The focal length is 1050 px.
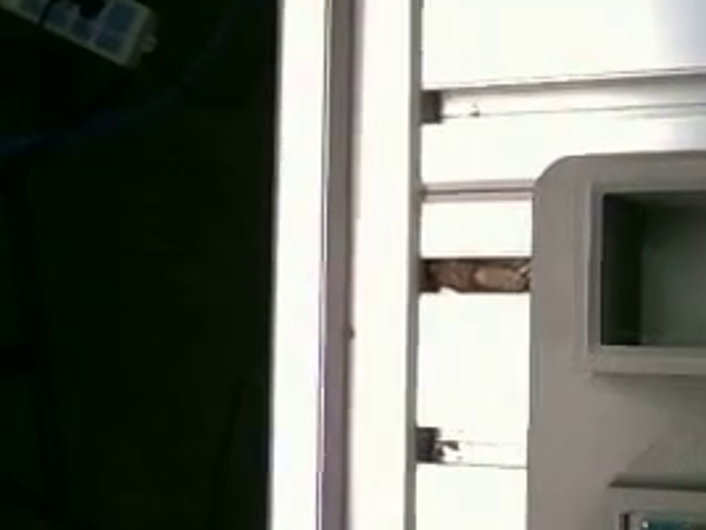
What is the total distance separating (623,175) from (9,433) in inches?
47.16

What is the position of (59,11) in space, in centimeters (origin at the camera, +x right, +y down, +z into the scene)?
(-35.3, -30.3, 127.7)

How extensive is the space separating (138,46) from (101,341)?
0.342 metres

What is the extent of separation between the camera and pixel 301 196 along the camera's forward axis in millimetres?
243

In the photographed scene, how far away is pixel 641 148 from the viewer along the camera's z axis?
21.7 cm

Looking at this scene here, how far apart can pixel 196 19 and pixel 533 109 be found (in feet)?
3.289

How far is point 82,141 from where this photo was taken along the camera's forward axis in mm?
1250

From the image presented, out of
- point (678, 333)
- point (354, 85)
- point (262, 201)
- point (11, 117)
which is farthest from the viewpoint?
point (11, 117)

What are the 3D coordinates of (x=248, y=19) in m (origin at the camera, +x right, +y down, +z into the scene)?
(-0.113, -0.264, 1.149)

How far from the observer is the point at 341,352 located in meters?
0.241

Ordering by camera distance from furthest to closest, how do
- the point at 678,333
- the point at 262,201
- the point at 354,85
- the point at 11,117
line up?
the point at 11,117 → the point at 262,201 → the point at 354,85 → the point at 678,333

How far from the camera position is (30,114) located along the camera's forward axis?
4.253ft

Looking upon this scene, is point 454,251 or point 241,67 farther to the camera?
point 241,67

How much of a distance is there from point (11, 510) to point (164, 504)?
237mm

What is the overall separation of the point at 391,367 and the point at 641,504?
0.203ft

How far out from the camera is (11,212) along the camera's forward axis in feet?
4.273

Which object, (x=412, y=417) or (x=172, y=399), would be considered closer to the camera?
(x=412, y=417)

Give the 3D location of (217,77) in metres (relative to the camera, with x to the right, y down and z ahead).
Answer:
(-0.149, -0.204, 1.161)

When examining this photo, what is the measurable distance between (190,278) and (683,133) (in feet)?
3.215

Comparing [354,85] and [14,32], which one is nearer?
[354,85]

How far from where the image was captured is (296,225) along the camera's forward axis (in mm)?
244

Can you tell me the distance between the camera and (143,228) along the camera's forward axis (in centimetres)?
119.9

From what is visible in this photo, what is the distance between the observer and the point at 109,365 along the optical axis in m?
1.211
